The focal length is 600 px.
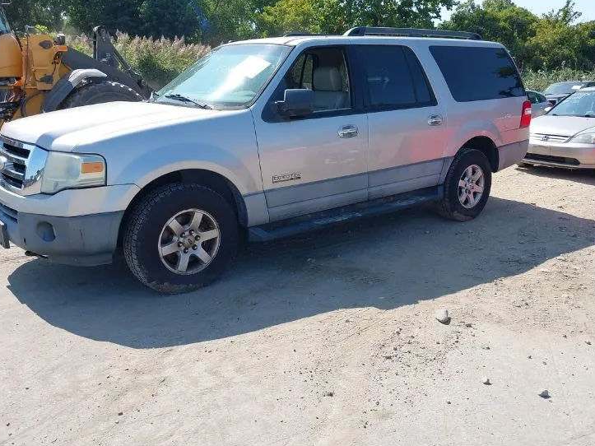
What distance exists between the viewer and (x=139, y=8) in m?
32.4

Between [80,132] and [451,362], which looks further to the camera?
[80,132]

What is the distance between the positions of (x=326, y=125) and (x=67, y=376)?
3037mm

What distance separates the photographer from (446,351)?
3.99 metres

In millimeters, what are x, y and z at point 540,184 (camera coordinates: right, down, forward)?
(3789, -597, 9270)

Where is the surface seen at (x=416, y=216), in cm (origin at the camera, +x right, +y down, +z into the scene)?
(144, -9, 725)

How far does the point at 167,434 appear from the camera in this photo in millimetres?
3119

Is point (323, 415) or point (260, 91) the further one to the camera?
point (260, 91)

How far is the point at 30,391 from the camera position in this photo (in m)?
3.53

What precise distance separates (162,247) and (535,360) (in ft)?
9.27

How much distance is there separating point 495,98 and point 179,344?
4947mm

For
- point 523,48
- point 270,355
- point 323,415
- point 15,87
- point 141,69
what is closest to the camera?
point 323,415

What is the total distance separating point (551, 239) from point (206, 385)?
446 cm

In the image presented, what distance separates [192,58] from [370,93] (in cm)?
1856

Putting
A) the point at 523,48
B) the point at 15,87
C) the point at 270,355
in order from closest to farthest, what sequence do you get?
the point at 270,355, the point at 15,87, the point at 523,48

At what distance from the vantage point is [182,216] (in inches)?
189

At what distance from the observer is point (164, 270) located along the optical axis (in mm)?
4721

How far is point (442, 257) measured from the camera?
5833mm

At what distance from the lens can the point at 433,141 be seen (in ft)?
20.9

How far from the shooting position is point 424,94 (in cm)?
634

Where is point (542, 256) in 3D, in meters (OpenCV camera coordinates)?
(2.44, 0.33, 5.92)

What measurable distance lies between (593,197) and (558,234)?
227 centimetres

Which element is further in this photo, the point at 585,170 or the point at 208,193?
the point at 585,170
